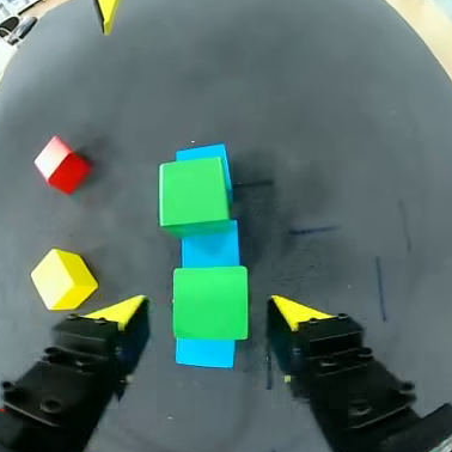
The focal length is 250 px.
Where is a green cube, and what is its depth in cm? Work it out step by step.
Location: (211, 303)
Edge pixels: (172, 303), (248, 303)
Apparent size = 248 - 172 = 76 px
True size: about 3.0 cm
Distance from the camera = focal length * true size / apparent size = 250 * 3.0 / 76 = 9.9 cm
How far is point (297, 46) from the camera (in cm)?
20.9
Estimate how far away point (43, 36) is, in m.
0.287
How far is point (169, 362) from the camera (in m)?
0.140
